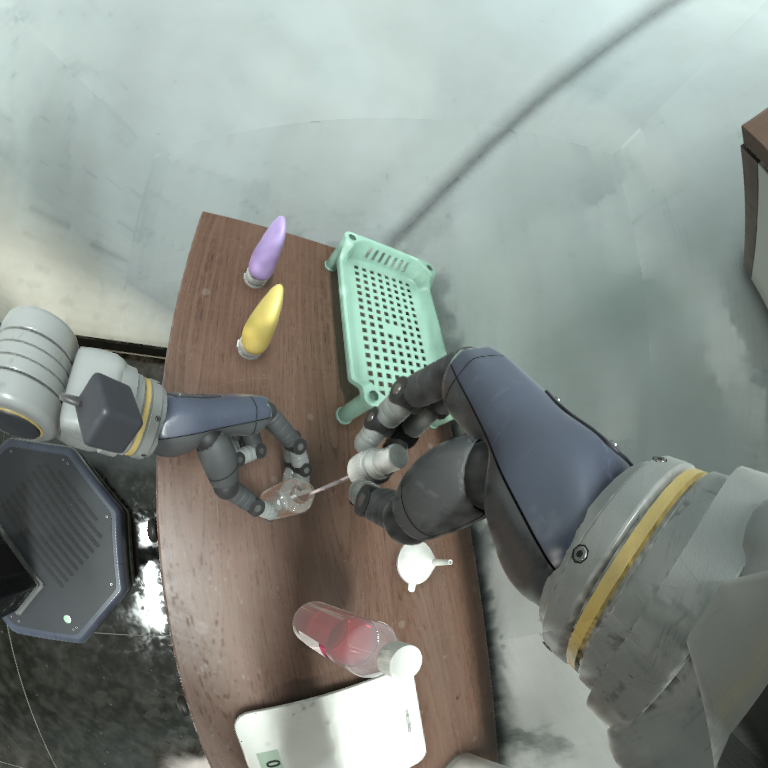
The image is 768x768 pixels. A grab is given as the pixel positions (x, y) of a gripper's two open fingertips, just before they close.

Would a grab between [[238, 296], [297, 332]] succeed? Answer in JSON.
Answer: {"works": true}

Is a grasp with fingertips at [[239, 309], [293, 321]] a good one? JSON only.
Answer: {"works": true}

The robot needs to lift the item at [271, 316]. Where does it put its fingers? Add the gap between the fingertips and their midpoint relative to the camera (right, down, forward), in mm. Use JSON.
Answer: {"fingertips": [[246, 314], [283, 315]], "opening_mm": 40, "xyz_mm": [-119, -70, 322]}

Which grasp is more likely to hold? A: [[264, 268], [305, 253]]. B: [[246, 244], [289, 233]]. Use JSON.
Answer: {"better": "B", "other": "misses"}

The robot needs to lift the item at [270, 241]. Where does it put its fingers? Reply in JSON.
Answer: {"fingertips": [[255, 242], [286, 241]]}

